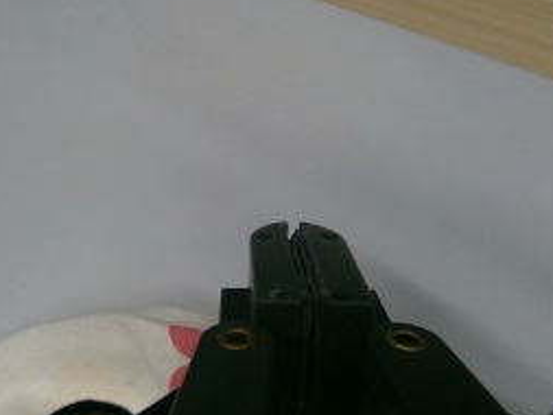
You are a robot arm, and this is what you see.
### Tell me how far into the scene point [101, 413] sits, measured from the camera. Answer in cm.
around 5.9 centimeters

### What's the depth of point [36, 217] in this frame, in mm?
around 174 millimeters

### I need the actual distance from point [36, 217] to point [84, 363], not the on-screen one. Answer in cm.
around 6.6 centimeters

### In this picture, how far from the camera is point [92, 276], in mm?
around 157 millimeters

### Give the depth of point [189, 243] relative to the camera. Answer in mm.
around 162 millimeters

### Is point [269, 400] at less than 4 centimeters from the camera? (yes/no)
no

